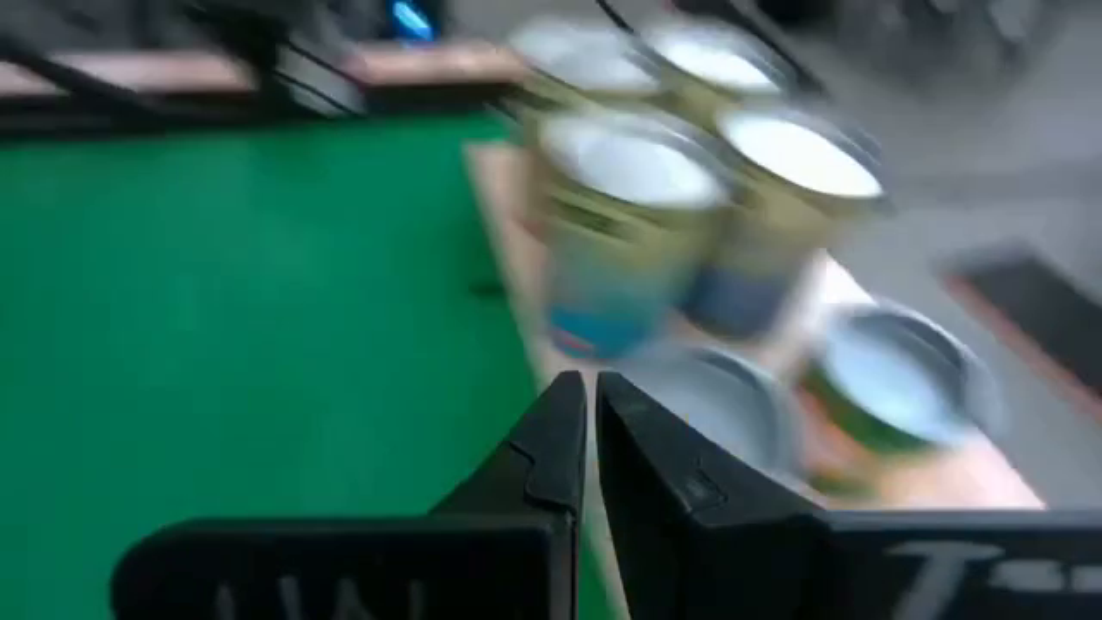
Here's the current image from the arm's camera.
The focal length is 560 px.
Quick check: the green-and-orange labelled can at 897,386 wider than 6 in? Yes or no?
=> No
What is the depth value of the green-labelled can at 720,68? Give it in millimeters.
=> 294 mm
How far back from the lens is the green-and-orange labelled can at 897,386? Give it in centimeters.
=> 20.9 cm
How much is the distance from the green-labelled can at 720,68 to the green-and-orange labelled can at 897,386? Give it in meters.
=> 0.182 m
